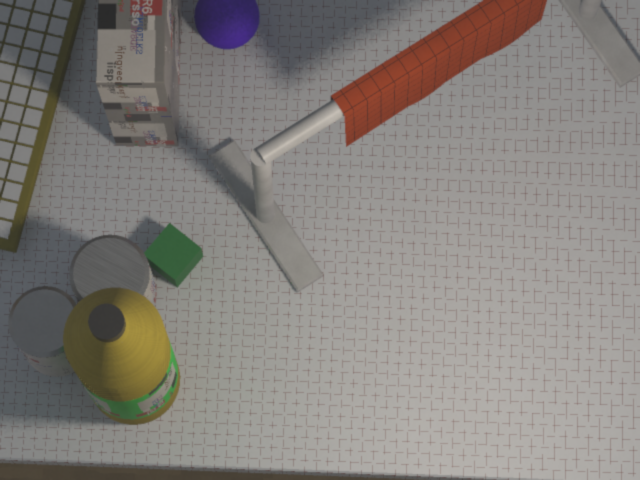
Question: What depth would a depth sensor at the camera report for the block located at [173, 255]?
(A) 4.3 feet
(B) 1.6 feet
(C) 2.6 feet
(D) 7.2 feet
Answer: (D)

Question: Tell me if the can located at [42, 328] is nearer to the camera than 17 feet.
(A) Yes
(B) No
Answer: (A)

Question: The ball located at [227, 22] is how far from the camera?
(A) 7.3 feet
(B) 11.3 feet
Answer: (A)

